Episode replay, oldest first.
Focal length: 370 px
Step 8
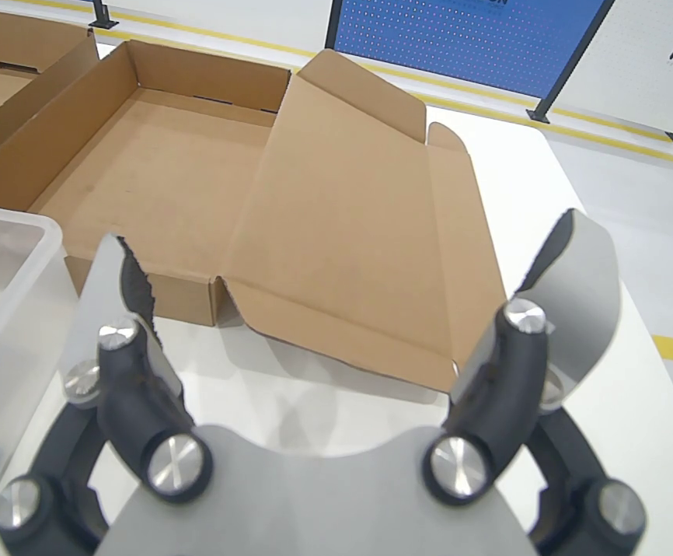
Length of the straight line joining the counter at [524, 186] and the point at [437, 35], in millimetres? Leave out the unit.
2063

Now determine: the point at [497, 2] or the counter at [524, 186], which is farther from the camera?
point at [497, 2]

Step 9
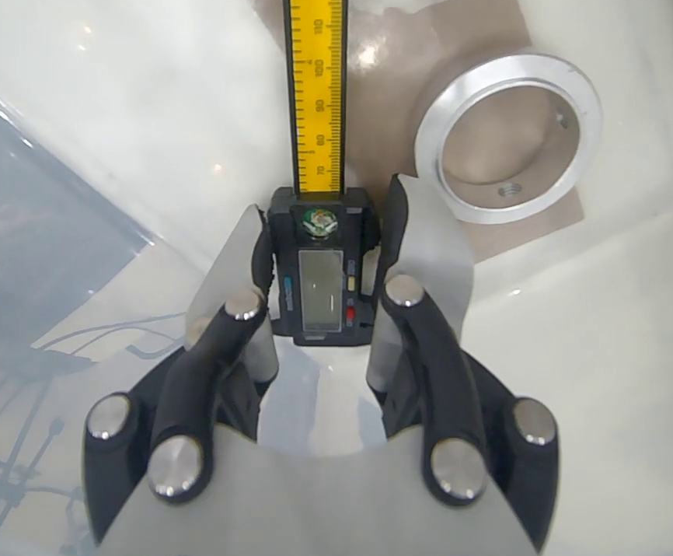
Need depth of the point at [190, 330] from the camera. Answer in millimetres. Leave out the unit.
84

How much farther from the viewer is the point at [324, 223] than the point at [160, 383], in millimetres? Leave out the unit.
30

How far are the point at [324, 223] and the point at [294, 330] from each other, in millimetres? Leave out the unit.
45

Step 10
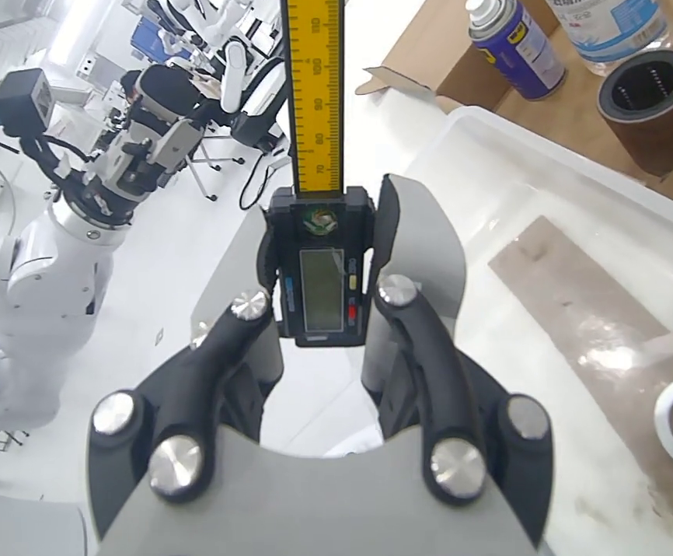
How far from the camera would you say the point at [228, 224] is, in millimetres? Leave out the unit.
3038

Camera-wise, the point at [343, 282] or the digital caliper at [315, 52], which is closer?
digital caliper at [315, 52]

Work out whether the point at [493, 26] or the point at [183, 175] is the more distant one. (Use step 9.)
point at [183, 175]

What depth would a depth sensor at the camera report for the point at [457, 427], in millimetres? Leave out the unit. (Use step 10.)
67

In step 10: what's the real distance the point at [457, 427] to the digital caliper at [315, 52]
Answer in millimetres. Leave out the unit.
87

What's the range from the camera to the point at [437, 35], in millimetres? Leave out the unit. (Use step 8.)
2033

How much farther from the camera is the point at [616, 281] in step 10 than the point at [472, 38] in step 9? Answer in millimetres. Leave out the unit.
158

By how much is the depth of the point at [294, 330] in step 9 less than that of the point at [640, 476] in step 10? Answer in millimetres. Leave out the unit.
80

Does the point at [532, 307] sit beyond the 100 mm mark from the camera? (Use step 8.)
No

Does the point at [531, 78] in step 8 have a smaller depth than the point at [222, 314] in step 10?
No

